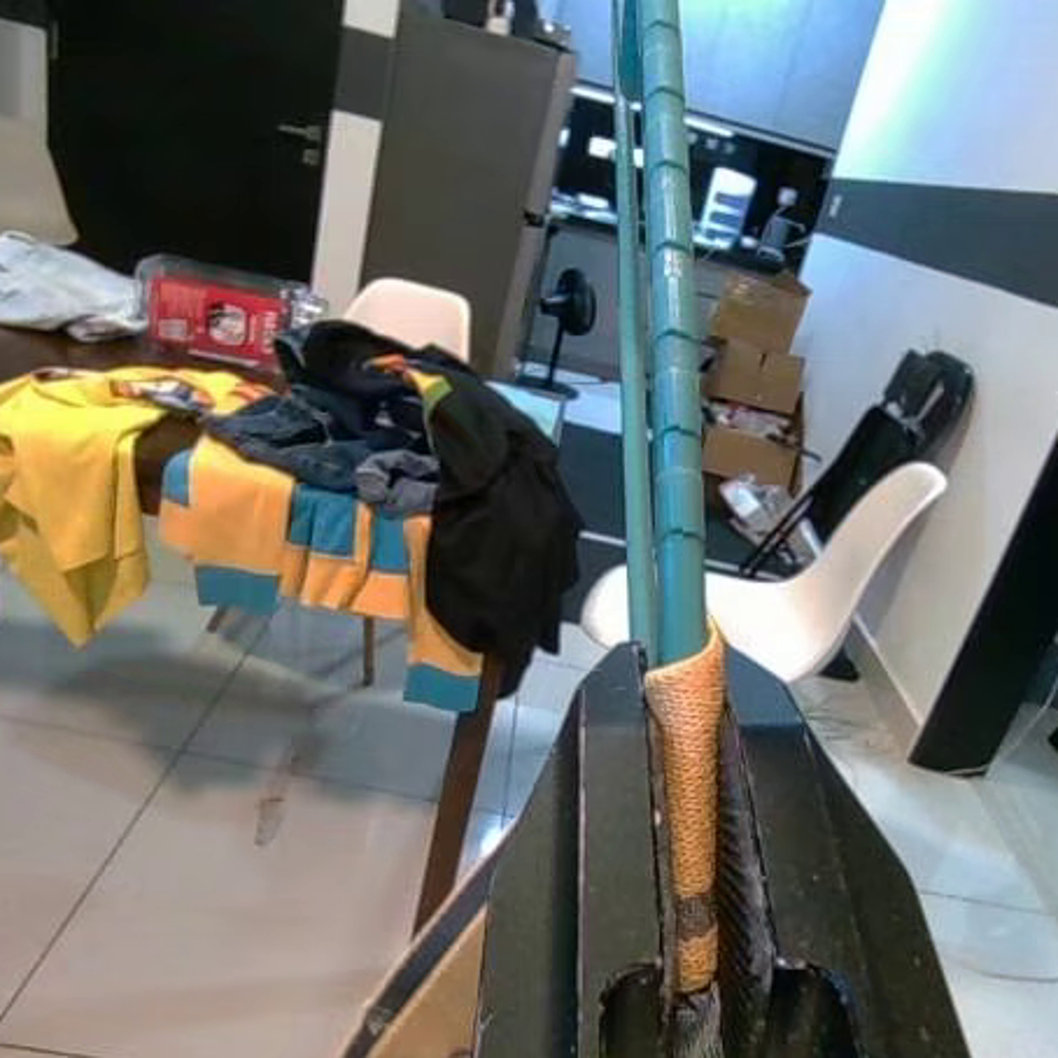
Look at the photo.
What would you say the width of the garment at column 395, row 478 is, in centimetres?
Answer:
8.1 centimetres
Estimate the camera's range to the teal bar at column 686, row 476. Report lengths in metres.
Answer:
Its depth is about 0.096 metres.
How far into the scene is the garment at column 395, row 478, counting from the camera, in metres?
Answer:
0.992 metres, roughly.
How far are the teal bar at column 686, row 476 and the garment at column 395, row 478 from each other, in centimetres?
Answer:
They're about 92.4 centimetres apart.
